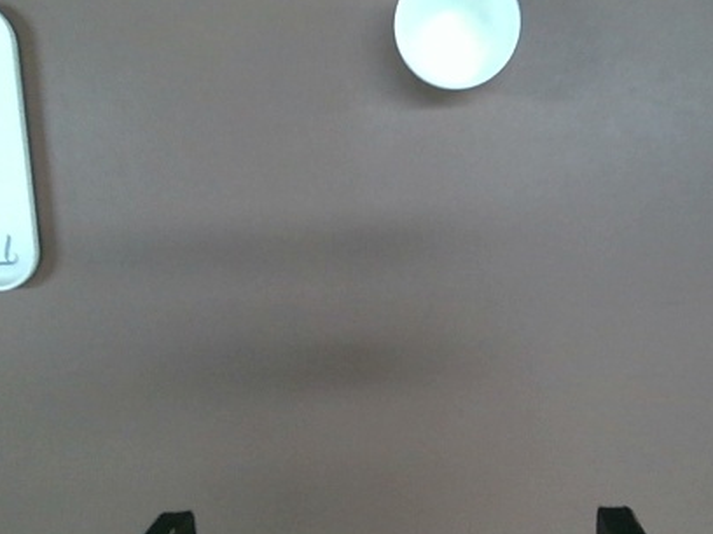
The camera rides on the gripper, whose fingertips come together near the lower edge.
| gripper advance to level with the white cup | 32.5 cm |
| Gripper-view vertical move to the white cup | Up |
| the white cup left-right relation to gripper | Right |
